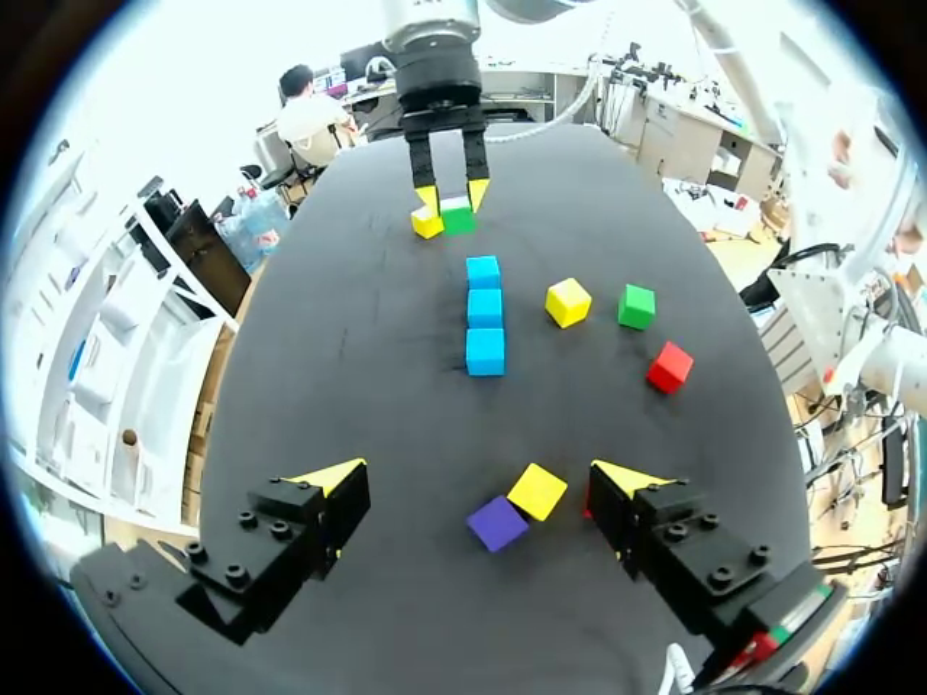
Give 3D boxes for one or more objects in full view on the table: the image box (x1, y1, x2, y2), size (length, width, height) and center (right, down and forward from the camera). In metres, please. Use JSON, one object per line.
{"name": "red cube", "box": [647, 342, 694, 394], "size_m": [0.034, 0.033, 0.030], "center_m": [0.182, 0.021, 0.229]}
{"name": "blue cube", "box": [466, 329, 506, 376], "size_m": [0.031, 0.030, 0.029], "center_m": [0.020, 0.007, 0.258]}
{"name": "yellow cube", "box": [545, 278, 592, 329], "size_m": [0.034, 0.034, 0.030], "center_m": [0.097, -0.039, 0.276]}
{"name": "blue cube", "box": [466, 256, 501, 290], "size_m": [0.031, 0.029, 0.029], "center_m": [0.021, -0.068, 0.305]}

